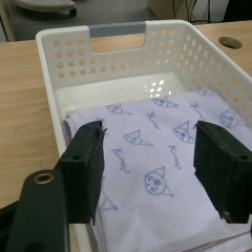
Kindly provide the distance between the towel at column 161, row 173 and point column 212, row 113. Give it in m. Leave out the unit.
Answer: 0.110
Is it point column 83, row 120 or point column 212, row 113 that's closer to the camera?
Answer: point column 83, row 120
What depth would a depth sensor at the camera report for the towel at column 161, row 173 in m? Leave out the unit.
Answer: 0.203
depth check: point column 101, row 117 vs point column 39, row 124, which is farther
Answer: point column 39, row 124
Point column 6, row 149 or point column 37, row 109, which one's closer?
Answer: point column 6, row 149
